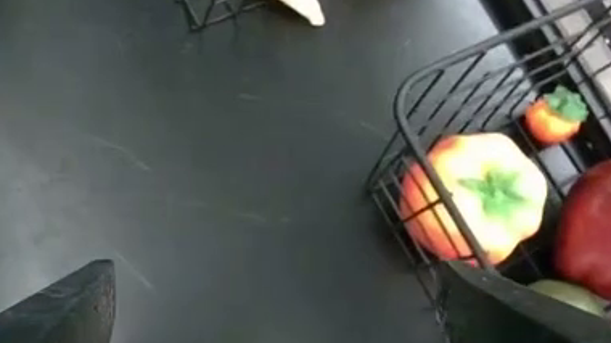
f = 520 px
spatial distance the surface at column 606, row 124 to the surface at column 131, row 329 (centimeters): 35.6
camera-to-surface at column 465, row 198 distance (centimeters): 30.8
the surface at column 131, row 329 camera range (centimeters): 29.8
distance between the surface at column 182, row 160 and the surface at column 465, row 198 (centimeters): 17.4
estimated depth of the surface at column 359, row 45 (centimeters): 40.1
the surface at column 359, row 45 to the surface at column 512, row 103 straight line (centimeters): 12.4
